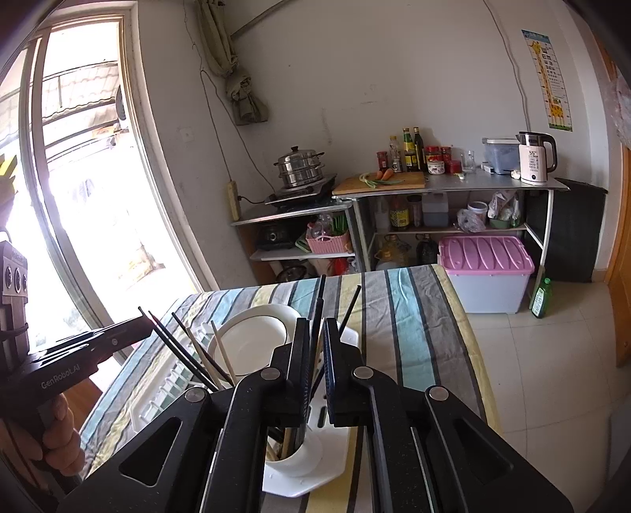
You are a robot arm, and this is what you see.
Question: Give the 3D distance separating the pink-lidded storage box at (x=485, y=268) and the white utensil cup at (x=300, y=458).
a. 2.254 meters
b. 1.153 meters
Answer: b

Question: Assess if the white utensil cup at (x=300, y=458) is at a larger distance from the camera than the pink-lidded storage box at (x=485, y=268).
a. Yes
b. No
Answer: b

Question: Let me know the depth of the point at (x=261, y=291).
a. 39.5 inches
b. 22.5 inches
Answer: b

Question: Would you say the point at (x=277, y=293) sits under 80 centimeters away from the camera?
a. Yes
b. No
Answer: a

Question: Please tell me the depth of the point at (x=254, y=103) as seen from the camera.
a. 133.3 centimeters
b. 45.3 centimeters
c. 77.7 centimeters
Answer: a

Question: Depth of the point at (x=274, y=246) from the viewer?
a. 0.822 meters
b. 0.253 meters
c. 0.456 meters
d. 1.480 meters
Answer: d

